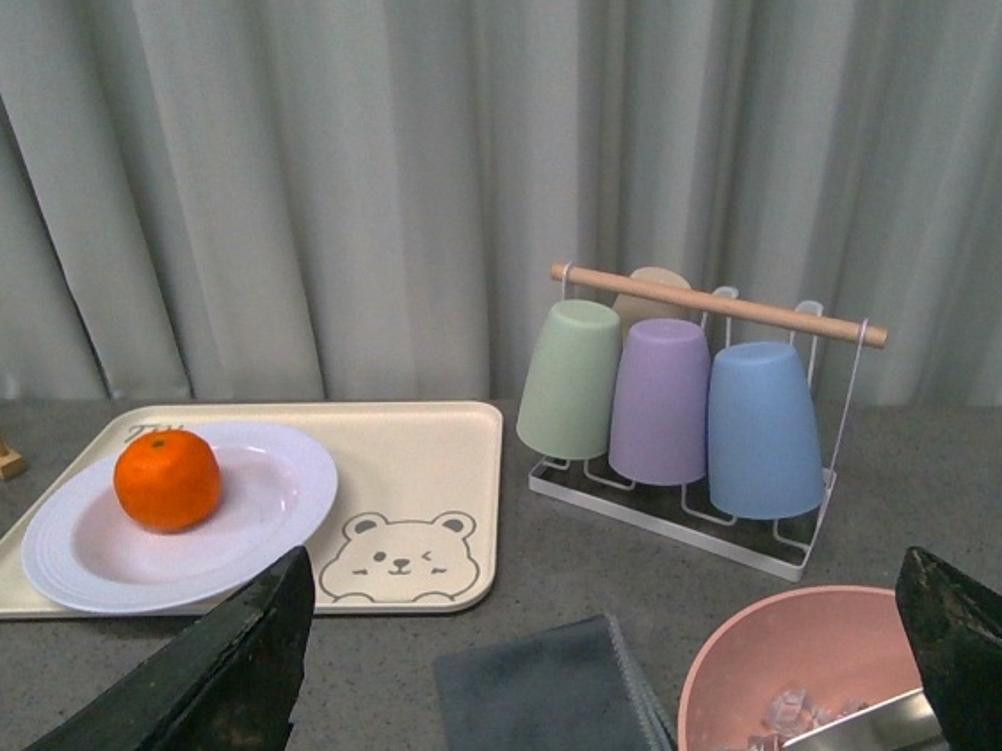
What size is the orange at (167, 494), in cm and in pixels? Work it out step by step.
Actual size ≈ 7.8 cm
Edge pixels: (167, 431), (167, 531)
Size in the image = 531 - 431 = 100 px
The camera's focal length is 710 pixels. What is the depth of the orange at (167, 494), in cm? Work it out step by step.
Distance = focal length * actual size / size in the image = 710 * 7.8 / 100 = 55.4 cm
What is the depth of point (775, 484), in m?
0.476
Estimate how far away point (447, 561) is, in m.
0.537
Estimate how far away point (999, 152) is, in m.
0.638
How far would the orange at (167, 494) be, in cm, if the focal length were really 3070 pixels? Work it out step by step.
Distance = focal length * actual size / size in the image = 3070 * 7.8 / 100 = 239.5 cm
